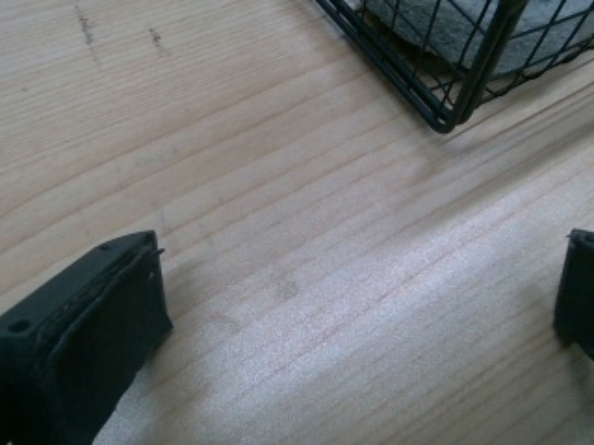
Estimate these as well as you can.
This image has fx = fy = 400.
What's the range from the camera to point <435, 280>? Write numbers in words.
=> One hundred millimetres
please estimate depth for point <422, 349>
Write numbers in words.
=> Ninety-three millimetres
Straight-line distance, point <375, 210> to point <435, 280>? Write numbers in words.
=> Twenty-four millimetres
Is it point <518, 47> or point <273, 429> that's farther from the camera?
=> Point <518, 47>
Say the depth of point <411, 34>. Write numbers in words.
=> One hundred twenty-four millimetres
